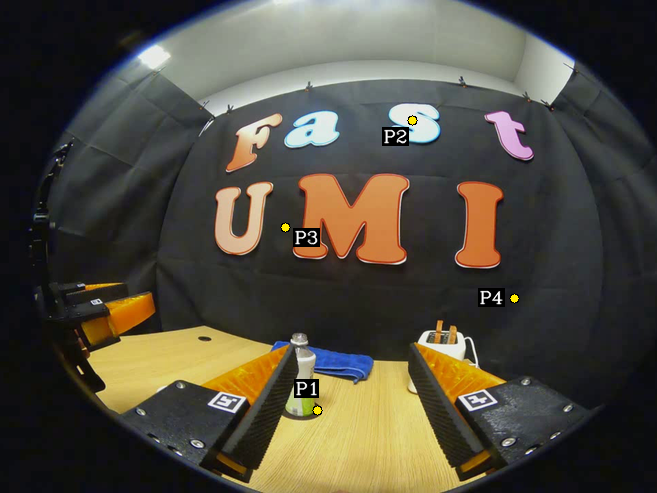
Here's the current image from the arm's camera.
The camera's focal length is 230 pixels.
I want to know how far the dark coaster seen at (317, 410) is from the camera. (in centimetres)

That's 31.5 cm.

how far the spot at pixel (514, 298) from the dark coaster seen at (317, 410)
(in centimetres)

That's roughly 60.0 cm.

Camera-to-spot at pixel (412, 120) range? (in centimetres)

Roughly 60.8 cm.

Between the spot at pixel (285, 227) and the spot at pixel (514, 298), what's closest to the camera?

The spot at pixel (514, 298) is nearer.

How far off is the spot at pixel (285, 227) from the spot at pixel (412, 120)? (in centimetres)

I'd say 60.7 cm.

